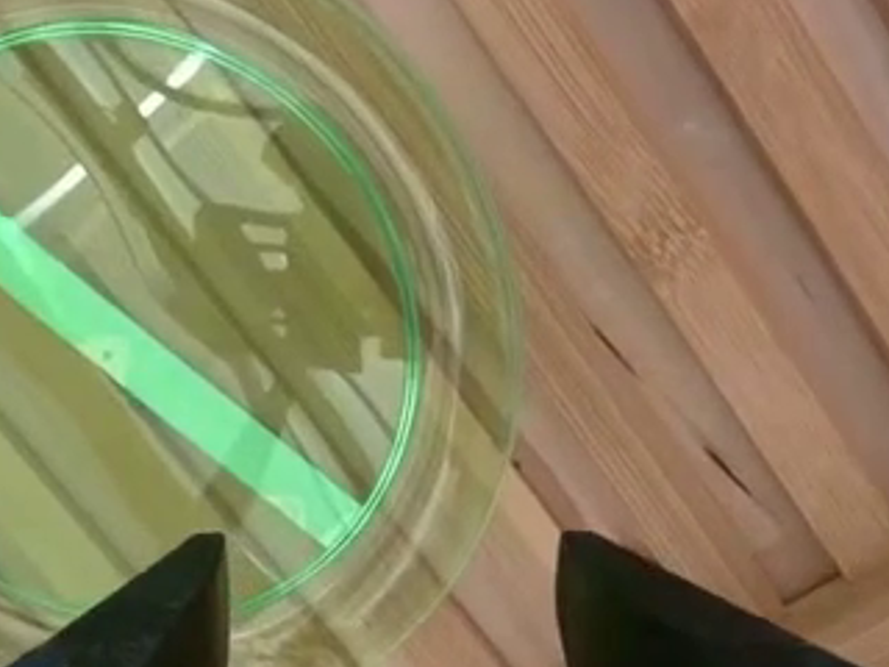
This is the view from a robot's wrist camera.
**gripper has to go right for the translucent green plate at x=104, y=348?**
no

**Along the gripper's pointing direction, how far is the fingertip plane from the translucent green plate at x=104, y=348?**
Roughly 5.8 cm ahead of the tips.

